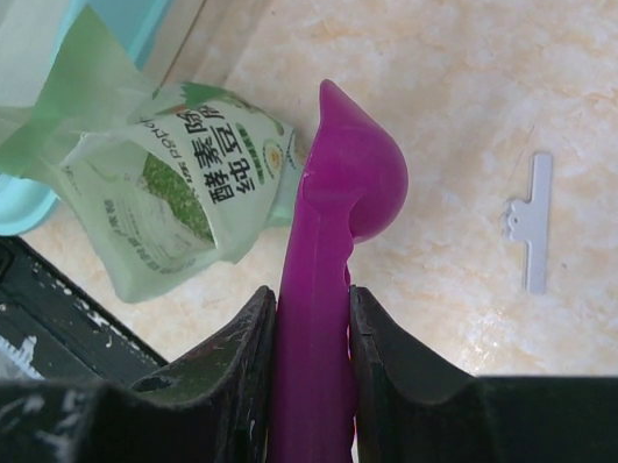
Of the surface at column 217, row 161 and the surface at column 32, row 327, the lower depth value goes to the surface at column 217, row 161.
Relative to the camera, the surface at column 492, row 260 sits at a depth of 48.4 centimetres.
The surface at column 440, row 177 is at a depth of 50.4 centimetres.
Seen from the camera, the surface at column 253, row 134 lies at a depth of 40.3 centimetres.
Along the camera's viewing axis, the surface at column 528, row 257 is 46.5 centimetres out.
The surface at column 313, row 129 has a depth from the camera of 54.7 centimetres.
